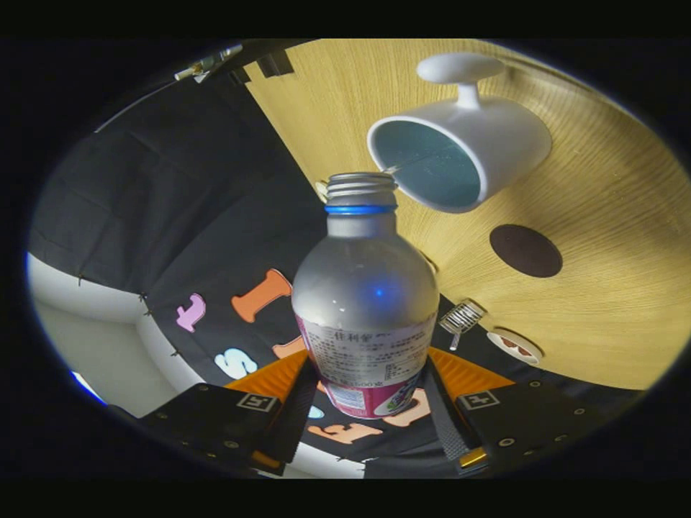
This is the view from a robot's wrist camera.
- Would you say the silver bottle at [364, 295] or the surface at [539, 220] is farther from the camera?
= surface at [539, 220]
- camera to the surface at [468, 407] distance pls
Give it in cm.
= 5.6
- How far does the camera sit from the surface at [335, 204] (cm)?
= 8.4
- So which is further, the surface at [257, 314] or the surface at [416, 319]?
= surface at [257, 314]
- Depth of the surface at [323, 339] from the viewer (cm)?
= 8.3
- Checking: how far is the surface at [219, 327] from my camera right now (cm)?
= 70.3
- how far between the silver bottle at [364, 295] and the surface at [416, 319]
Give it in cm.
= 2.3
